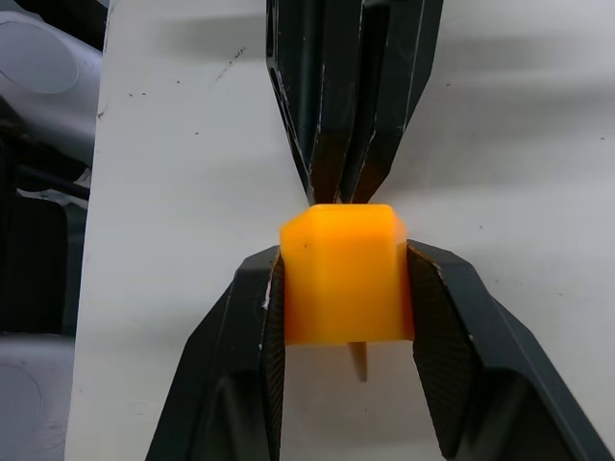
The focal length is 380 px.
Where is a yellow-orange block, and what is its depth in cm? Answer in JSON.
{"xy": [345, 272], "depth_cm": 8.0}
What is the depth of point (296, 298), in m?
0.083
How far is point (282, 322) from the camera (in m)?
0.081
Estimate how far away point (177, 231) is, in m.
0.108
